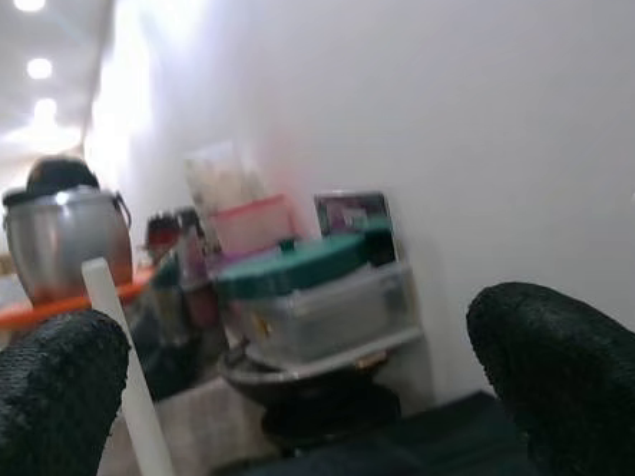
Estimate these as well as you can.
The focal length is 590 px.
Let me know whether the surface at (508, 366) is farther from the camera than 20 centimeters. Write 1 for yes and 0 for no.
0

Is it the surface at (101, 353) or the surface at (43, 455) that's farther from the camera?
the surface at (101, 353)

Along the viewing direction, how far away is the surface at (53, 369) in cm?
7.4 centimeters

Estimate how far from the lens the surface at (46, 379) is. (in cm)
7.1 centimeters

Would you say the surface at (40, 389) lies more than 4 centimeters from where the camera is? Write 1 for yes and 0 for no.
1

